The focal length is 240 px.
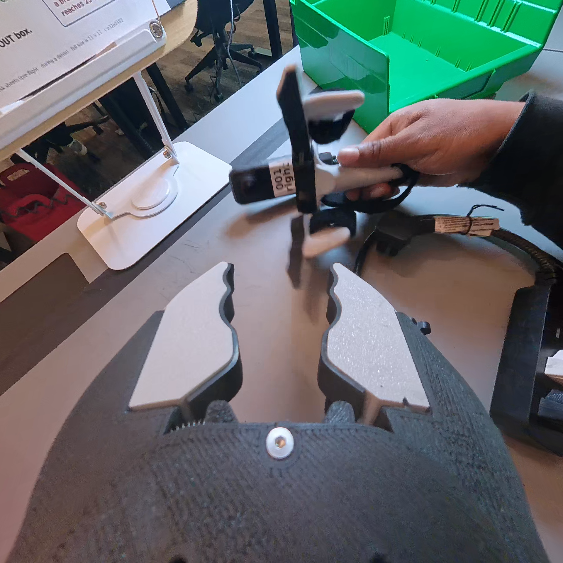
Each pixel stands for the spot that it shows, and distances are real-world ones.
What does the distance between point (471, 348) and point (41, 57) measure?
437 mm

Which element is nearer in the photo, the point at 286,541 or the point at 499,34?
the point at 286,541

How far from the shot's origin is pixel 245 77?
192.9 centimetres

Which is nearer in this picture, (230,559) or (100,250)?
(230,559)

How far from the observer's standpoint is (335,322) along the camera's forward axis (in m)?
0.09

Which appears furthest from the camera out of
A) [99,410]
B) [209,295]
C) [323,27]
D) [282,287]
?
[323,27]

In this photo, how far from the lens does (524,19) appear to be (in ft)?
0.93

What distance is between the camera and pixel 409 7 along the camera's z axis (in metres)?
0.40

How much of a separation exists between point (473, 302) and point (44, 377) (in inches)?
18.03

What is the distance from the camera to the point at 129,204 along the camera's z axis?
0.36m

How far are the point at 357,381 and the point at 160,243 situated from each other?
33.0 centimetres

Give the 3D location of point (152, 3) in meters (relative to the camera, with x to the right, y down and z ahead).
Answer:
(-0.122, -0.263, 0.224)

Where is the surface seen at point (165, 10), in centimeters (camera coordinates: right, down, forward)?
(-11.3, -26.4, 23.0)

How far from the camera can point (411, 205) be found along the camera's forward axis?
27.8 centimetres

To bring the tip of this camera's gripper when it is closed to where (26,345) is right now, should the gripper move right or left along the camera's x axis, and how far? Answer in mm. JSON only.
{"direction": "left", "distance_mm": 314}

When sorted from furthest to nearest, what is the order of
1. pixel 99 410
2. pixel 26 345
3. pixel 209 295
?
pixel 26 345 → pixel 209 295 → pixel 99 410

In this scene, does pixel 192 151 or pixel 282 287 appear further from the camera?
pixel 192 151

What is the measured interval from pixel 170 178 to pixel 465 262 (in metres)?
0.41

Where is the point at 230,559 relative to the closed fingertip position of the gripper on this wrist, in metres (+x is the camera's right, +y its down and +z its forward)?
(-0.008, 0.052, -0.108)

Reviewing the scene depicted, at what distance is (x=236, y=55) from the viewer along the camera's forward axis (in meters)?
1.81

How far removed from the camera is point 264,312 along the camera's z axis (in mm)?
254

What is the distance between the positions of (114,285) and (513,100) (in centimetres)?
58.9

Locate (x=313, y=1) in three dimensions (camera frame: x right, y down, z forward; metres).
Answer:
(0.052, -0.455, 0.384)

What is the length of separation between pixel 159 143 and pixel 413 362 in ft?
7.00

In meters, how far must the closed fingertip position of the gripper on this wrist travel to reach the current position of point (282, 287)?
0.12

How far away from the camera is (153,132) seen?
168.2cm

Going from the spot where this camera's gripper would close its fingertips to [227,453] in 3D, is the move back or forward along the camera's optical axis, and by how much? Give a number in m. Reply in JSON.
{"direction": "back", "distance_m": 0.096}
